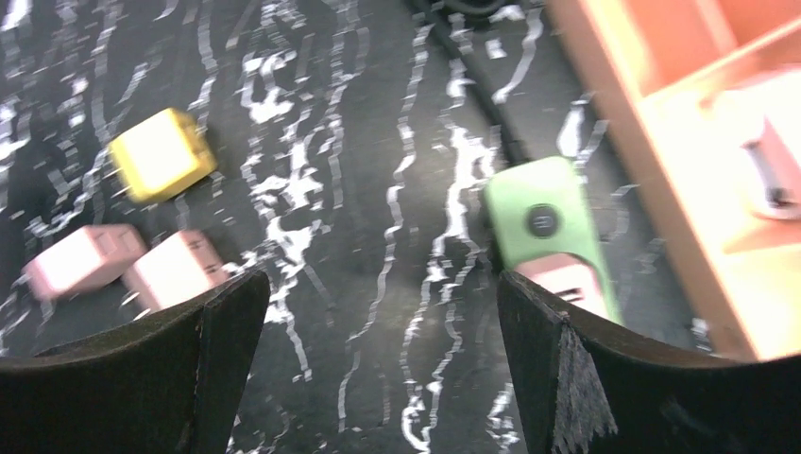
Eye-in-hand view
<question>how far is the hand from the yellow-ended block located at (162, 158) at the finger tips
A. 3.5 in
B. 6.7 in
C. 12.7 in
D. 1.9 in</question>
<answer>B.</answer>
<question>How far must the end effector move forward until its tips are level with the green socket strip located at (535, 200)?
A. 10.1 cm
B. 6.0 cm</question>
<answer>B.</answer>
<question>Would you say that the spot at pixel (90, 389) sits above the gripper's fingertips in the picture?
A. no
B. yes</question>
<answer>A.</answer>
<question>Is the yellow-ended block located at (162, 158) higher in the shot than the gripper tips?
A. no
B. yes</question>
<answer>B.</answer>
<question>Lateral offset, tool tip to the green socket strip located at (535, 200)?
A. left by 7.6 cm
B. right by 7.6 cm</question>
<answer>B.</answer>
